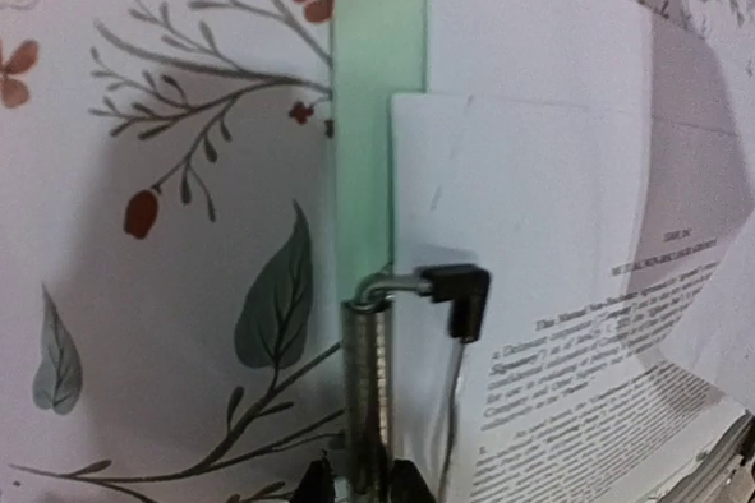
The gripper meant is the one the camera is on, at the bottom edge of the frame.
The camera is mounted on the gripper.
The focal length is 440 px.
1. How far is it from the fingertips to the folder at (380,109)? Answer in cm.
8.1cm.
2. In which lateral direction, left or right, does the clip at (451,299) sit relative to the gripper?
Right.
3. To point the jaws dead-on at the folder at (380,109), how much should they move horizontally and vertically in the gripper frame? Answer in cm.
Right: 0.3cm; up: 7.9cm.
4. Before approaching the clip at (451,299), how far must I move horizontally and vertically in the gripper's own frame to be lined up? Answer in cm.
Right: 1.8cm; up: 4.2cm.
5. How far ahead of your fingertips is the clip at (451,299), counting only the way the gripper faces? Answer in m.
0.013m.
